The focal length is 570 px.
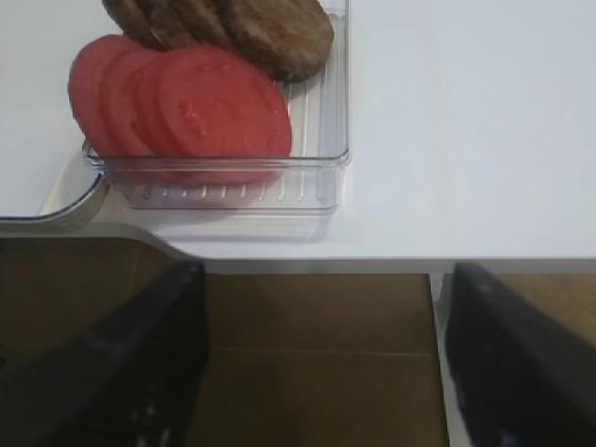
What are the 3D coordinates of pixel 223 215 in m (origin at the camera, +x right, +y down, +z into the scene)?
(-0.042, -0.004, 0.322)

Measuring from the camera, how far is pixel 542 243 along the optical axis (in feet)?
0.988

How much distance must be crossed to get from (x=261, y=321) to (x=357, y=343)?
198 mm

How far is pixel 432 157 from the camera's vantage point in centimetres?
33.7

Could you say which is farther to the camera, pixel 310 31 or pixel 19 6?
pixel 19 6

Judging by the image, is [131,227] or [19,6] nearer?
[131,227]

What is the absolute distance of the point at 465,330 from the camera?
108 millimetres

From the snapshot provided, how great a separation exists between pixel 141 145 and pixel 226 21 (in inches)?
3.72

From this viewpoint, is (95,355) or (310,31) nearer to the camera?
(95,355)

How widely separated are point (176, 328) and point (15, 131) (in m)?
0.309

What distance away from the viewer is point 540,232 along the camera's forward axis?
1.001 ft

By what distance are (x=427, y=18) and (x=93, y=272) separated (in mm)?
1046

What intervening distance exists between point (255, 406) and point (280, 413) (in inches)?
1.88

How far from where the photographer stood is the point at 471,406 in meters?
0.107

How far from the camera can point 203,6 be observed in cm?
32.7

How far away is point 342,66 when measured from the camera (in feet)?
1.248

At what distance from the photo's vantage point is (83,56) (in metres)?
0.299

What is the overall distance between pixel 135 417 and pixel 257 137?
248mm

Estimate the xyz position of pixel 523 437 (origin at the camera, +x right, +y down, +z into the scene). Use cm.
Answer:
(3.2, 3.0, 8.2)

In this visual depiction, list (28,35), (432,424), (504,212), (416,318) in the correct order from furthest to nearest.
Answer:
(416,318) → (432,424) → (28,35) → (504,212)

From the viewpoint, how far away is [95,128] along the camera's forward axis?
0.939 feet

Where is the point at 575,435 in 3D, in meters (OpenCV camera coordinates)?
(0.031, 0.024, 0.065)

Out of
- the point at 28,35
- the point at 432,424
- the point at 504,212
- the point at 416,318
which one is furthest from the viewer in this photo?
the point at 416,318
